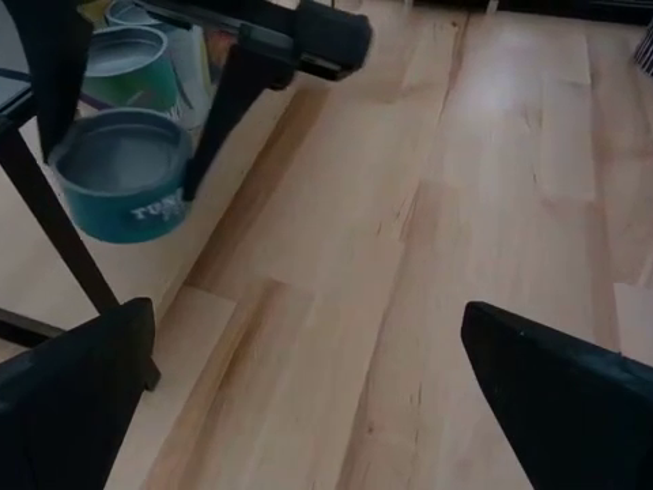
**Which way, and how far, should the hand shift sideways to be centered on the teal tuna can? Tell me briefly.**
Roughly 3.2 inches to the left for the teal tuna can.

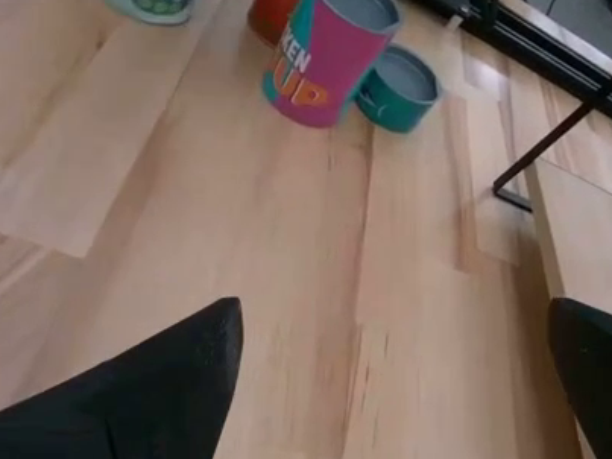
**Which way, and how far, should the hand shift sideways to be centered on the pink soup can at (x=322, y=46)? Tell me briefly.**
Roughly 1.2 inches to the left for the pink soup can at (x=322, y=46).

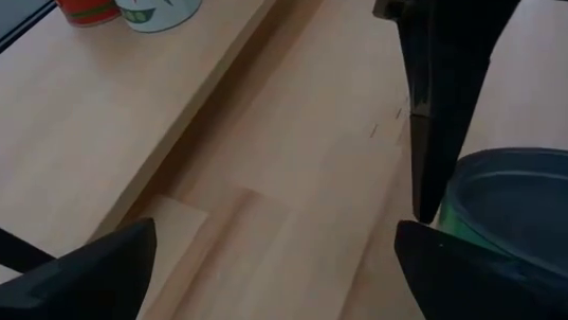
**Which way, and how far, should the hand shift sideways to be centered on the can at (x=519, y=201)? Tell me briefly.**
Roughly 3.1 inches to the right for the can at (x=519, y=201).

